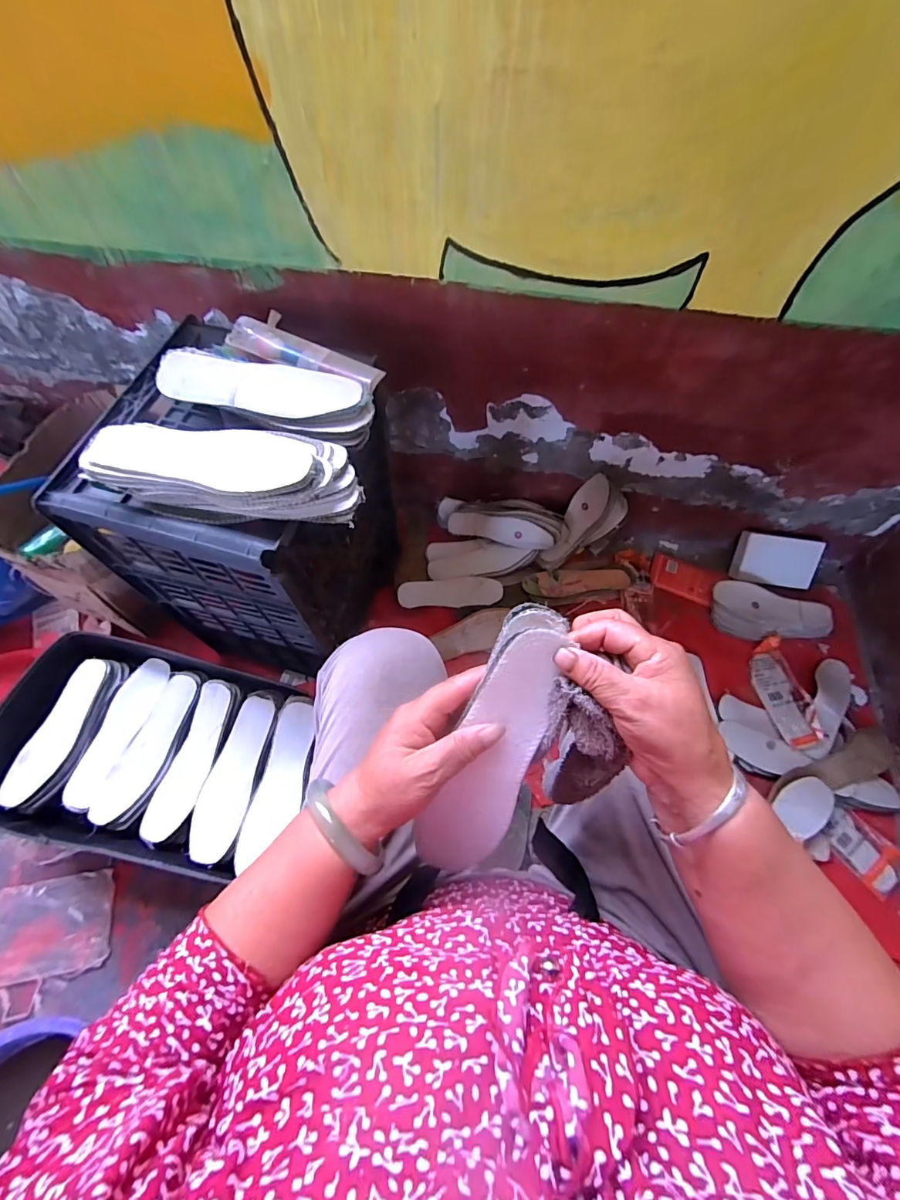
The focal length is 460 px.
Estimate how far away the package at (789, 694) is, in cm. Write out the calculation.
Endpoints: (757, 646), (811, 749)
Physical size ≈ 22.5 cm
Apparent size = √((811 - 757)² + (749 - 646)²) = 116 px
Distance = focal length · physical size / apparent size = 460 · 22.5 / 116 = 89.2 cm
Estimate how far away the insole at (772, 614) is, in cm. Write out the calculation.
Endpoints: (711, 602), (831, 633)
Physical size ≈ 25.5 cm
Apparent size = √((831 - 711)² + (633 - 602)²) = 124 px
Distance = focal length · physical size / apparent size = 460 · 25.5 / 124 = 94.6 cm
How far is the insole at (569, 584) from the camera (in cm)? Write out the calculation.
Endpoints: (524, 590), (630, 577)
Physical size ≈ 22.3 cm
Apparent size = √((630 - 524)² + (590 - 577)²) = 107 px
Distance = focal length · physical size / apparent size = 460 · 22.3 / 107 = 95.9 cm
